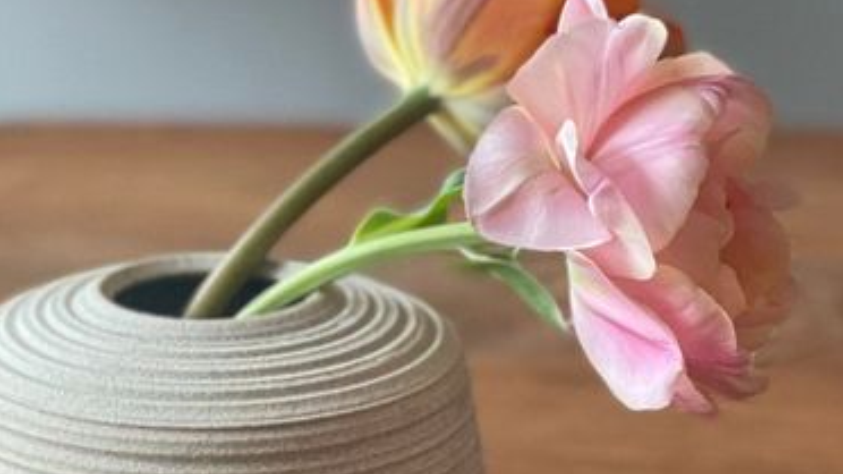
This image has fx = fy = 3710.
Operator: How wide is the pink flower at (640, 207) where the fingers would close on it in centimeters?
Robot: 7.4 centimetres.
Operator: Give the depth of the pink flower at (640, 207) relative to the camera. (Unit: centimeters)
Robot: 96.1 centimetres.
Operator: The pink flower at (640, 207): how long in centimeters?
Robot: 11.1 centimetres.
